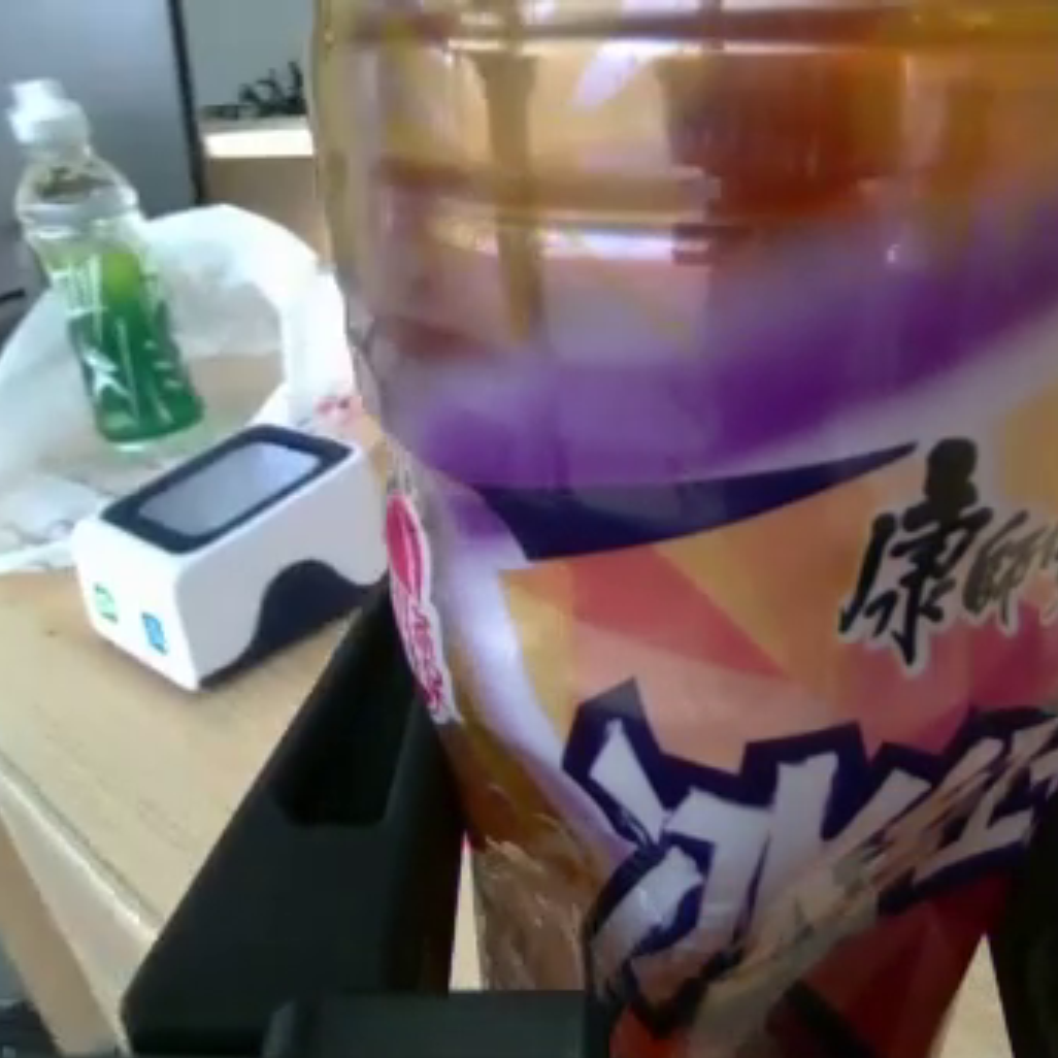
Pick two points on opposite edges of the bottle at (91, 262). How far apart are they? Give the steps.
Real size ~ 6.1 cm
Endpoints: (47, 279), (143, 243)
Size in the image = sqrt((143 - 47)**2 + (279 - 243)**2) = 103 px
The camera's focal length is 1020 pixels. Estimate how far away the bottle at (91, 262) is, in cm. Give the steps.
Distance = focal length * real size / size in the image = 1020 * 6.1 / 103 = 60.4 cm
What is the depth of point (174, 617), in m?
0.40
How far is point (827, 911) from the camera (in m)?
0.08
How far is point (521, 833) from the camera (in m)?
0.08
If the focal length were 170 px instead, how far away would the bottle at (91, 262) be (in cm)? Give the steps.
Distance = focal length * real size / size in the image = 170 * 6.1 / 103 = 10.1 cm
